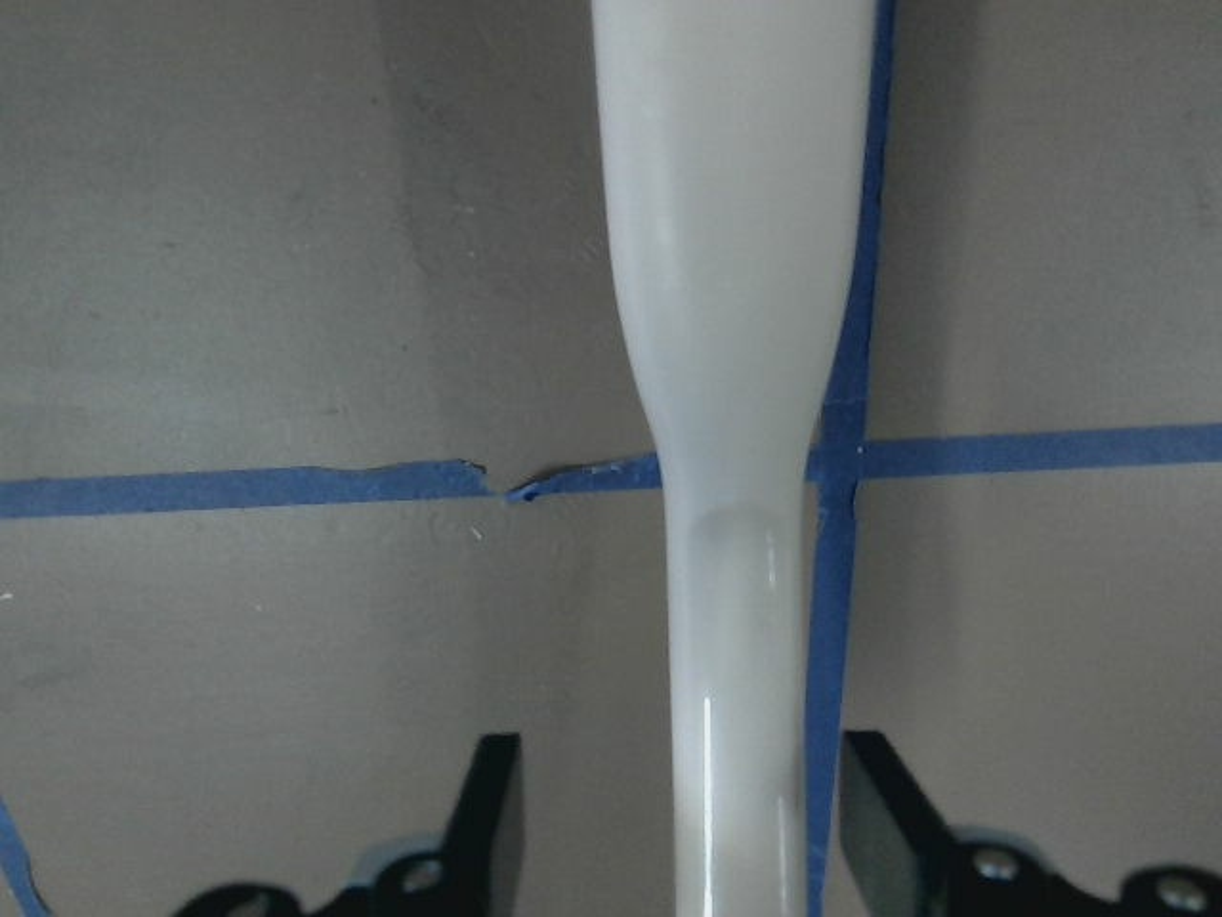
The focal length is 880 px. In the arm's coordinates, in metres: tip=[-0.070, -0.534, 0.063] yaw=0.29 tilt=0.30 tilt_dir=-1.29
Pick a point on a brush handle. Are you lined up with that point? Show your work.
Brush handle: at (736, 381)
Going straight down, the gripper lands at: (682, 784)
Gap right in the image ≈ 0.009 m
Gap up in the image ≈ 0.075 m
Image right, in the arm's axes = (cos(yaw), sin(yaw)) = (cos(0.29), sin(0.29)) = (0.958, 0.286)
Image up, in the arm's axes = (-sin(yaw), cos(yaw)) = (-0.286, 0.958)
Move = gap right * image right + gap up * image up = 0.009 * (0.958, 0.286) + 0.075 * (-0.286, 0.958) = (-0.013, 0.074) m
Goal = tip + move = (-0.070, -0.534) + (-0.013, 0.074) = (-0.083, -0.460) m
Length of the move = sqrt((-0.013)^2 + 0.074^2) = 0.075 m
Lined up (within 0.02 m)? 0.075 >= 0.02, so no
